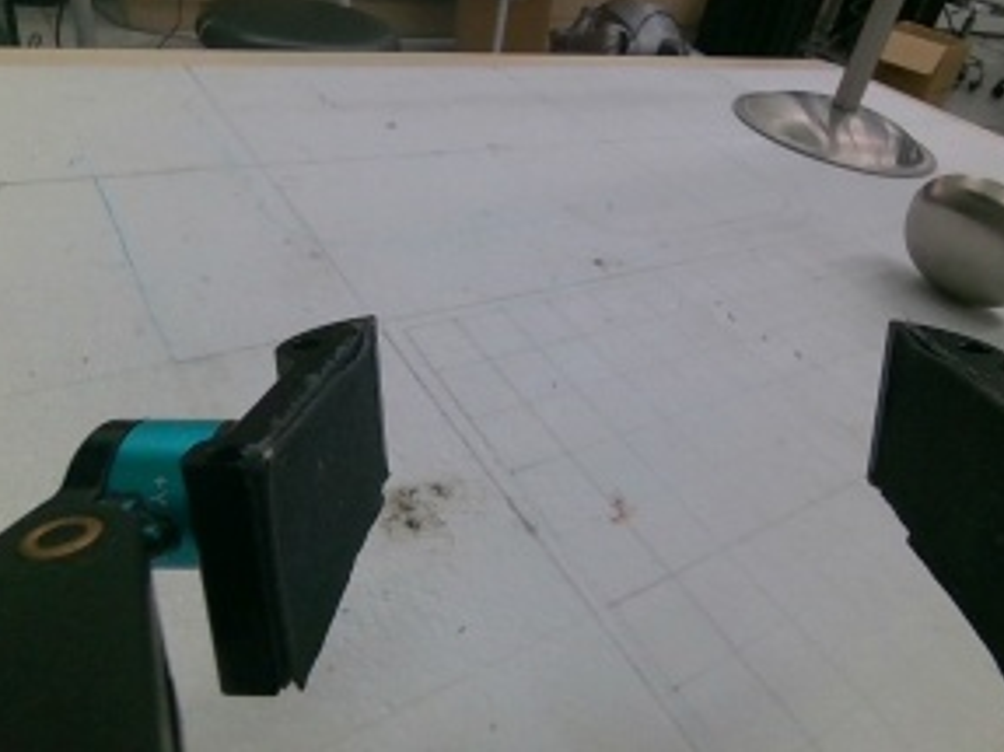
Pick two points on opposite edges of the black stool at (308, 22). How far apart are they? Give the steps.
Actual size ~ 29.4 cm
Edge pixels: (197, 22), (383, 22)
Size in pixels = 383 - 197 = 186 px
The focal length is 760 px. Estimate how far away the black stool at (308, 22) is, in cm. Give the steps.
Distance = focal length * actual size / size in pixels = 760 * 29.4 / 186 = 120.1 cm
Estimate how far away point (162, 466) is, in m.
0.075
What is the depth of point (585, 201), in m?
0.372
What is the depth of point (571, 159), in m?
0.411
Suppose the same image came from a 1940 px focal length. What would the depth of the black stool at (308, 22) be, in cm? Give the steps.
Distance = focal length * actual size / size in pixels = 1940 * 29.4 / 186 = 306.6 cm
